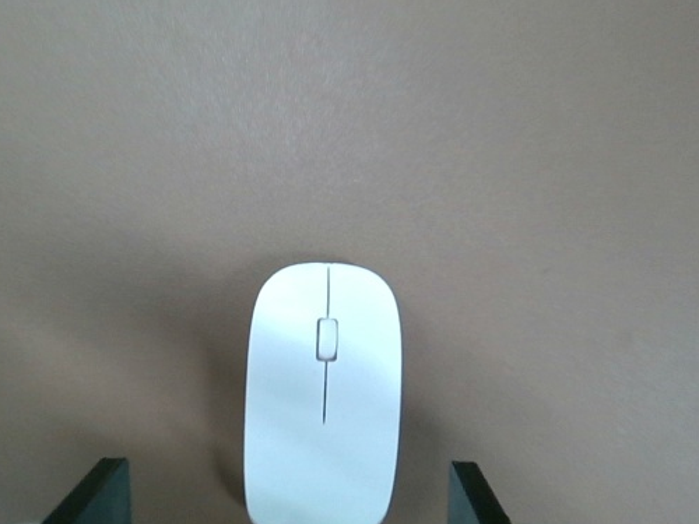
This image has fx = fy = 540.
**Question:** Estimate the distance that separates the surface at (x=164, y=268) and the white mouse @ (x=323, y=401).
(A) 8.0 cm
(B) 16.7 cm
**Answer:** (A) 8.0 cm

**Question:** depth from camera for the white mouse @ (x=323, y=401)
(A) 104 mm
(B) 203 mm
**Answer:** (B) 203 mm

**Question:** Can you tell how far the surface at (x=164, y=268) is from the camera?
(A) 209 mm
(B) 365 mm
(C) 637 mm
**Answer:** (A) 209 mm

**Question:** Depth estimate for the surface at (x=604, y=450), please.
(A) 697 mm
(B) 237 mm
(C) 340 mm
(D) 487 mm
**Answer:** (B) 237 mm

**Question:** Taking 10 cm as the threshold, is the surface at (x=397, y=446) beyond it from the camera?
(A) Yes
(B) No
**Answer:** (A) Yes

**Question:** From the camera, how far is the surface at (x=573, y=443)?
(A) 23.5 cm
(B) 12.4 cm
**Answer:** (A) 23.5 cm

